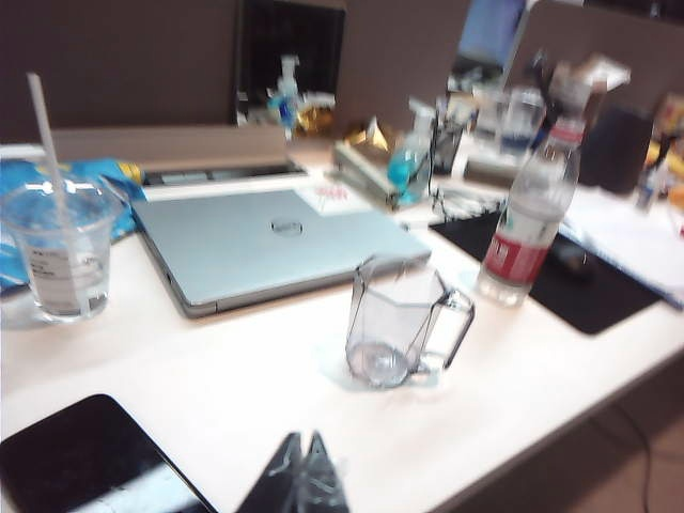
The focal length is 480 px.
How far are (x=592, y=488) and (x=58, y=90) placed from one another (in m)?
1.52

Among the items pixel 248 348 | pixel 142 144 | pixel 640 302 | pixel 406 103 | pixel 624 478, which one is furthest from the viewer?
pixel 624 478

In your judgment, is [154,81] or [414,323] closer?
[414,323]

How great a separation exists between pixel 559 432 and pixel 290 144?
27.09 inches

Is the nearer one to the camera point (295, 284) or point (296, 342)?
point (296, 342)

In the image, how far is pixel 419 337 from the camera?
1.352ft

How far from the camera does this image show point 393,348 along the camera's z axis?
1.367ft

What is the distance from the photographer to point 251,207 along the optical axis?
661mm

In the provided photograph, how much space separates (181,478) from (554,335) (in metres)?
0.42

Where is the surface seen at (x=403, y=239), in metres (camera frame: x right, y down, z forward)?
(0.071, -0.024, 0.656)

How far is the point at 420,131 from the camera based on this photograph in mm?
780

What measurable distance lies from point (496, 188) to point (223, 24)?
56.8 cm

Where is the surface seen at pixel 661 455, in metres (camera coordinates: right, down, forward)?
(0.944, 0.604, 1.480)

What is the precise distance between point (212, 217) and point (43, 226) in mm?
246

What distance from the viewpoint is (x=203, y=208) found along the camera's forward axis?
63.4 cm

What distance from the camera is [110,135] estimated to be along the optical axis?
0.72 metres

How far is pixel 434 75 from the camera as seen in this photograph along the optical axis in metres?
1.06

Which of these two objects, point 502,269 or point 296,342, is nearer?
point 296,342

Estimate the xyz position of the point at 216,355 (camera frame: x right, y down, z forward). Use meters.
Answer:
(-0.123, 0.089, 0.442)

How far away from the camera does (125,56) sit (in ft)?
2.35

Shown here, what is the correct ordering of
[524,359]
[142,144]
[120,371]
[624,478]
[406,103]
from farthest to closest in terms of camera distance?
1. [624,478]
2. [406,103]
3. [142,144]
4. [524,359]
5. [120,371]

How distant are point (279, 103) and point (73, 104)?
32.8cm

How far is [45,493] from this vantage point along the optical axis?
30.3 centimetres
